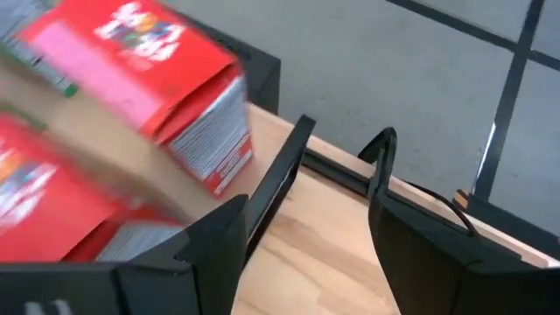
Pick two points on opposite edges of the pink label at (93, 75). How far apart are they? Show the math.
Actual size ≈ 1.2 cm
Edge pixels: (84, 88), (106, 59)
Size in pixels = √((106 − 84)² + (88 − 59)²) = 36 px
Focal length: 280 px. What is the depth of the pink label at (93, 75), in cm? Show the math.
Distance from the camera = focal length × actual size / size in pixels = 280 × 1.2 / 36 = 9.3 cm
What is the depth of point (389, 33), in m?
1.460
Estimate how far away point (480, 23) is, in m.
1.535
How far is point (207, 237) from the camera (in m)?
0.070
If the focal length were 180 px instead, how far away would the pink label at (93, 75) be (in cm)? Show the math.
Distance from the camera = focal length × actual size / size in pixels = 180 × 1.2 / 36 = 6.0 cm
